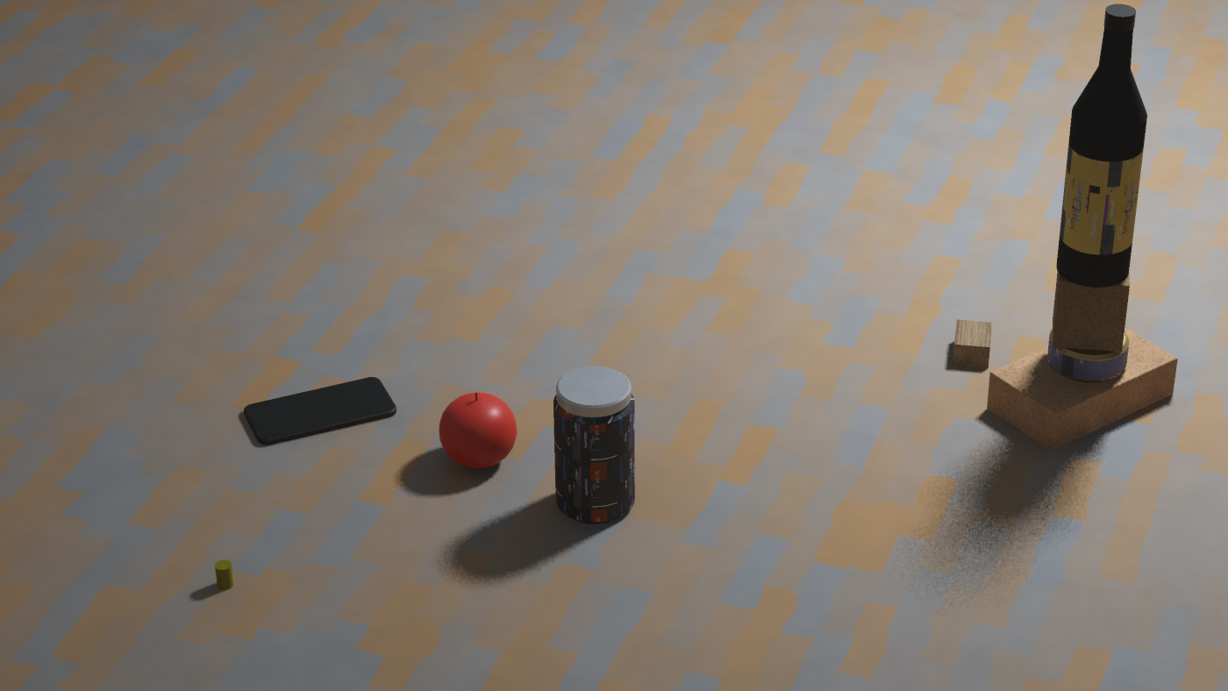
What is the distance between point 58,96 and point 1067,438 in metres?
1.48

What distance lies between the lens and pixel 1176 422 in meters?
2.77

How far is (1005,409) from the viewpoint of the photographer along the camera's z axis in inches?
109.12

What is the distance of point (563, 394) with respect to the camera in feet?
8.42

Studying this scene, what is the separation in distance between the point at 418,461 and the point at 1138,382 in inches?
30.65

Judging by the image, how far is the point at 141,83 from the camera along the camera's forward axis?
3470mm

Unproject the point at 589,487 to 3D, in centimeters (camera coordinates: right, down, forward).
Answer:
(-2.4, 14.3, 259.6)

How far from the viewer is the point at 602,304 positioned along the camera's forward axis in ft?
9.79

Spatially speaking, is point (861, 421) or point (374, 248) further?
point (374, 248)

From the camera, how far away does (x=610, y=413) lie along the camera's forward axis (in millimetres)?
2556

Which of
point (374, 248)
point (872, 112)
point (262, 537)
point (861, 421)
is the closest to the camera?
point (262, 537)

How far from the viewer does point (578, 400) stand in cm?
255.6

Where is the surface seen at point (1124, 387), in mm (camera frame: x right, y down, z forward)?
(549, 45, 2758)

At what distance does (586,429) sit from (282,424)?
392 millimetres

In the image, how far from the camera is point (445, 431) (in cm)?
268.1

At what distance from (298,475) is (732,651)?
0.53m

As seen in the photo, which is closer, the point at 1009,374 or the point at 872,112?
the point at 1009,374
